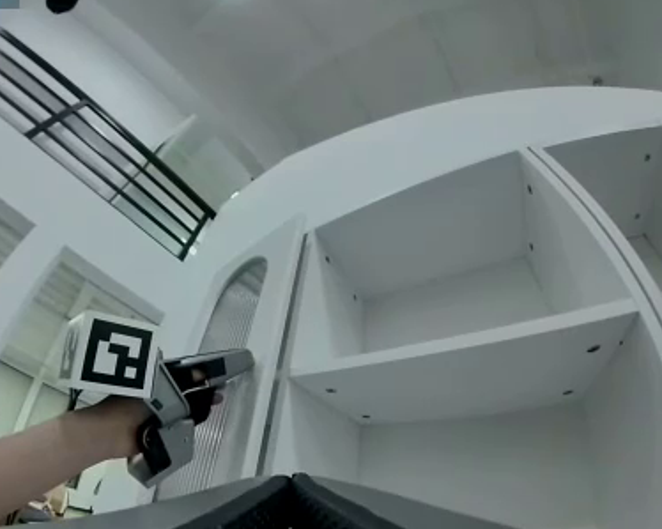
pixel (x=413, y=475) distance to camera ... 13.8 inches
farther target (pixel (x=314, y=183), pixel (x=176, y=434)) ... Pixel (x=314, y=183)
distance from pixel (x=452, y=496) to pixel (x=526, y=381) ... 8.5 inches
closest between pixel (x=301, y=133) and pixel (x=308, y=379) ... Pixel (x=308, y=379)
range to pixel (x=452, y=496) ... 11.9 inches
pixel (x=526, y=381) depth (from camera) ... 11.0 inches
